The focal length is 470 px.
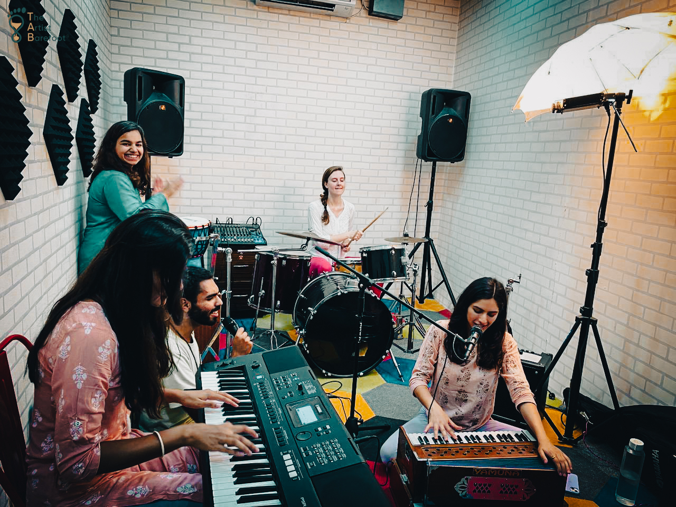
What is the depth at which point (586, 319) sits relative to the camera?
2717 millimetres

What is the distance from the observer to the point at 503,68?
4.36 m

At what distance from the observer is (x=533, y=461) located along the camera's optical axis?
1.80 metres

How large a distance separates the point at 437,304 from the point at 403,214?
1.14m

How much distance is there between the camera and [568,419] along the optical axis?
2879mm

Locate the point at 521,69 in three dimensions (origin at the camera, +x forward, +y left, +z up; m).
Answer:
(4.07, -1.60, 1.61)

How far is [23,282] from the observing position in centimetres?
180

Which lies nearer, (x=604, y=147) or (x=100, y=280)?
(x=100, y=280)

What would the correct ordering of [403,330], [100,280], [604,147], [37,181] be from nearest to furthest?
[100,280], [37,181], [604,147], [403,330]

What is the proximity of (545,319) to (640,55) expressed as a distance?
6.81ft

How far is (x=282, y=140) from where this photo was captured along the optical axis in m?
5.05

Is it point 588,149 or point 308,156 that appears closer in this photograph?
point 588,149

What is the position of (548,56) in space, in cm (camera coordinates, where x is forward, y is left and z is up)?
(371, -168, 157)

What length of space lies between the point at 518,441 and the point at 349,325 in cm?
166

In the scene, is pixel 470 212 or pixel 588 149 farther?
pixel 470 212

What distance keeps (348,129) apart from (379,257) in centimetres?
214

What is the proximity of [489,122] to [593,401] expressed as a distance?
8.91 feet

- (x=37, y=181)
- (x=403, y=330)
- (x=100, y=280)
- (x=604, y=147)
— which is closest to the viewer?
(x=100, y=280)

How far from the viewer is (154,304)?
1.31 metres

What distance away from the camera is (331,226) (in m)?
4.62

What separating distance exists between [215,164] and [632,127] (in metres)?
3.73

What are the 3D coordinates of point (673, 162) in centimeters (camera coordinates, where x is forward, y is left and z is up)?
(264, -190, 51)

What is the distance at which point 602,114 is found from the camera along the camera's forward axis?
10.2 feet
